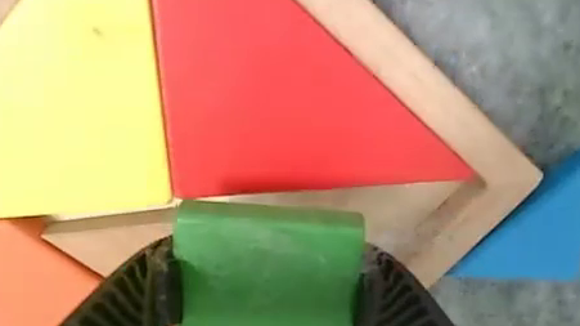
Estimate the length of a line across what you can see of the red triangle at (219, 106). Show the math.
True size ≈ 4.3 cm
Endpoints: (169, 159), (308, 14)
Apparent size = √((308 - 169)² + (159 - 14)²) = 201 px
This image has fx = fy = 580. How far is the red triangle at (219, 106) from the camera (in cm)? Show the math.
Depth = focal length · true size / apparent size = 580 · 4.3 / 201 = 12.4 cm
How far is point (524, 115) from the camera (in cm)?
14.1
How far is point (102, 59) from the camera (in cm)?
11.9
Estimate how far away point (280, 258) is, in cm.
10.8
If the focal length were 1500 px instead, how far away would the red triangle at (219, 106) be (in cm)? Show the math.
Depth = focal length · true size / apparent size = 1500 · 4.3 / 201 = 32.1 cm
